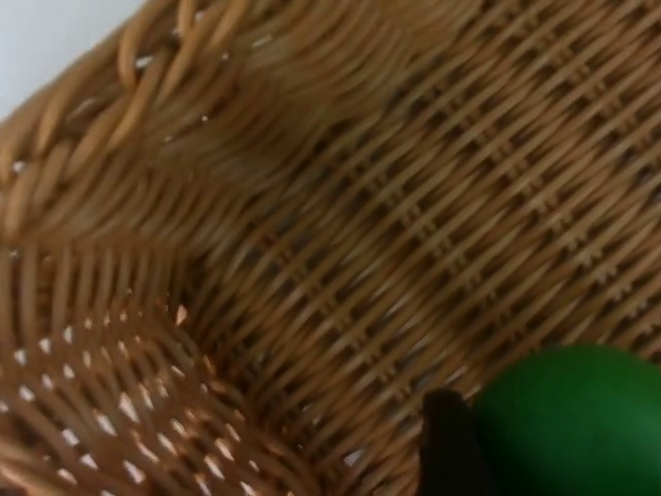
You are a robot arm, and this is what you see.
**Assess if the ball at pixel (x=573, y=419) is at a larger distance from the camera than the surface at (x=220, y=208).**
No

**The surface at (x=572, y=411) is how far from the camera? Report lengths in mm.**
It's roughly 102 mm from the lens.

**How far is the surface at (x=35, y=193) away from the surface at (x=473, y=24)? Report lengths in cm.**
I get 10.3 cm.

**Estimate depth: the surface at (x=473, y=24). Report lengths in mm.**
The depth is 150 mm.

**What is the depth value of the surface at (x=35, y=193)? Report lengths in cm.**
About 11.1 cm from the camera.

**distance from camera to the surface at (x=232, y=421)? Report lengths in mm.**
I'd estimate 151 mm.

